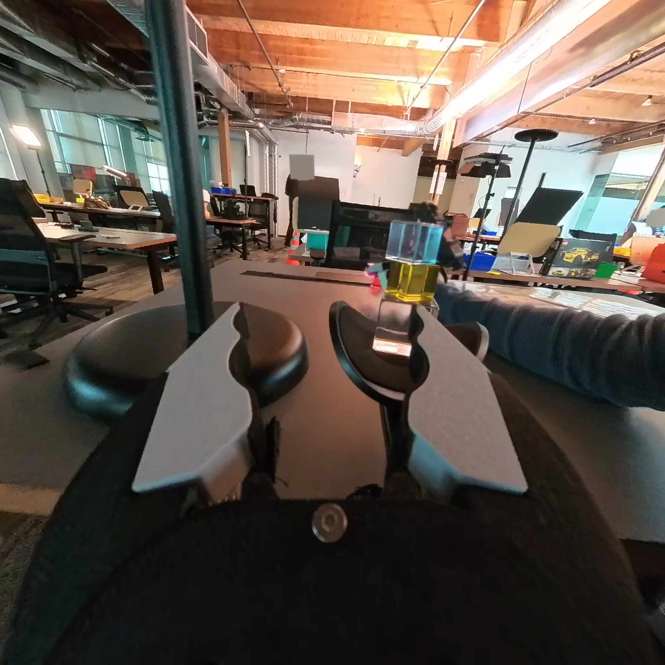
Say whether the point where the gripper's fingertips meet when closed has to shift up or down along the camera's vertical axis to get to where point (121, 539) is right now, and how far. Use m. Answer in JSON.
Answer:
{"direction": "down", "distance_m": 0.053}

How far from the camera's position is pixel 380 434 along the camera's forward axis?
23.9 cm

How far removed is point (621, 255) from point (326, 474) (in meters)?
4.19

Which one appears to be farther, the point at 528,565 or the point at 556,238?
the point at 556,238

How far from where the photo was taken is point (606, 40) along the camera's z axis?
2.80m

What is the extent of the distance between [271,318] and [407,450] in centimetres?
32.4

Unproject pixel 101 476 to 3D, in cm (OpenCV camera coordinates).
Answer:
(-5.0, 3.1, 6.1)

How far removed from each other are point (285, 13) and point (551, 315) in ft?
16.93

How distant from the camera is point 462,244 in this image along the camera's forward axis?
3.50m

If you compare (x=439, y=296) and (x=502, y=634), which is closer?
(x=502, y=634)

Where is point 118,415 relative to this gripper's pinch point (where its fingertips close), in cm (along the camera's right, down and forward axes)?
(-16.9, 8.1, 6.8)

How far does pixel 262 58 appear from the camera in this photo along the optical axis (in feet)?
15.28

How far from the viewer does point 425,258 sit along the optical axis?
0.598ft

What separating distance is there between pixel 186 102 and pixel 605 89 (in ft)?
23.71

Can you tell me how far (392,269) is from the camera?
193 millimetres

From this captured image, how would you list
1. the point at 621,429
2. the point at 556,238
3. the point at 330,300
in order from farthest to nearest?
the point at 556,238 > the point at 330,300 > the point at 621,429

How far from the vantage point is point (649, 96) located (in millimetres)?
4912

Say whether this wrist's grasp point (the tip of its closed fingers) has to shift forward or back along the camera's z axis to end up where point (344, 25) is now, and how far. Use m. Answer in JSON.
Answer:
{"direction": "forward", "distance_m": 3.380}

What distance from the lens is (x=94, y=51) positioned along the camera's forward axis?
4690 mm

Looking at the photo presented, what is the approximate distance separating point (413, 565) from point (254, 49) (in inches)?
262.30

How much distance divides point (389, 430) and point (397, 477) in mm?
106

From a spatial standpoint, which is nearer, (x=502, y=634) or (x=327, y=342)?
(x=502, y=634)

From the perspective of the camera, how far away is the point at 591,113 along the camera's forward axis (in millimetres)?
4987

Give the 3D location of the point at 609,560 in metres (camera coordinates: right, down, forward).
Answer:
(0.049, 0.040, 0.049)

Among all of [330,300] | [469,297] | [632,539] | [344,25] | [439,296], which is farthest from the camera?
[344,25]

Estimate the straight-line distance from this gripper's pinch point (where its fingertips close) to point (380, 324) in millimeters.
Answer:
58

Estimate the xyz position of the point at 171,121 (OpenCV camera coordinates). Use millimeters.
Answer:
(-134, -175, 232)
